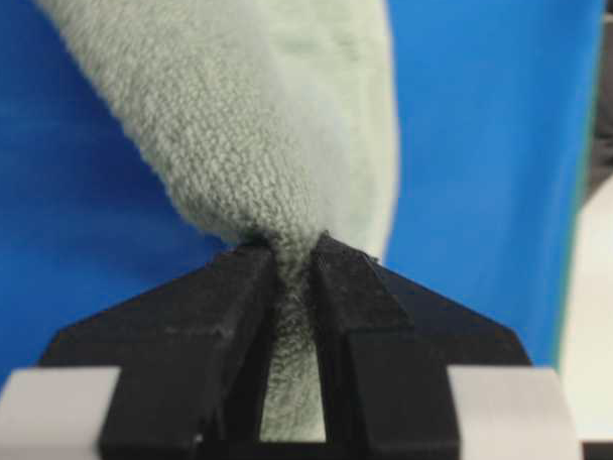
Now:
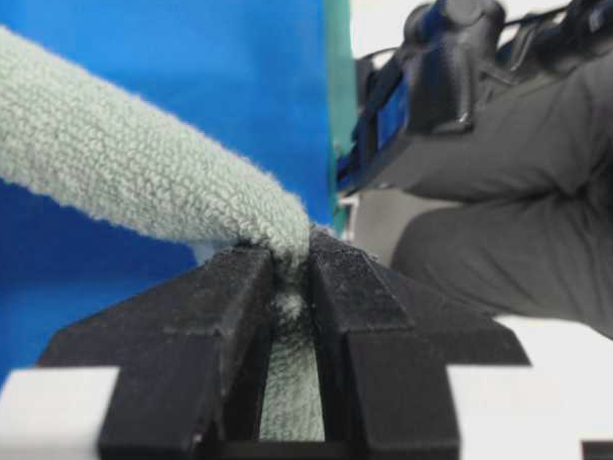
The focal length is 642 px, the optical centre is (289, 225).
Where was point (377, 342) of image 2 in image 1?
on the gripper
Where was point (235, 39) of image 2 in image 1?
out of view
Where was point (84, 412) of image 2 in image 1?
on the gripper
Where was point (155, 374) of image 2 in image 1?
on the gripper
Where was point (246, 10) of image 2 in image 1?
out of view
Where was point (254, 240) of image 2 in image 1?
moved
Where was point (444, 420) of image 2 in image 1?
on the gripper
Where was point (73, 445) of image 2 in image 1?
on the gripper
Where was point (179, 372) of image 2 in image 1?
on the gripper
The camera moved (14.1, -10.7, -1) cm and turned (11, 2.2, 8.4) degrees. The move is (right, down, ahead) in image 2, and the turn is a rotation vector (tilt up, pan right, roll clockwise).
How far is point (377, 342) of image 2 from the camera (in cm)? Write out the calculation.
Match in image 1: it moves with the camera, so can't triangulate
Depth ~ 9.6 cm
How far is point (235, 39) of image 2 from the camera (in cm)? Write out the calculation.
Match in image 1: out of view, so can't triangulate
Depth ~ 46.8 cm
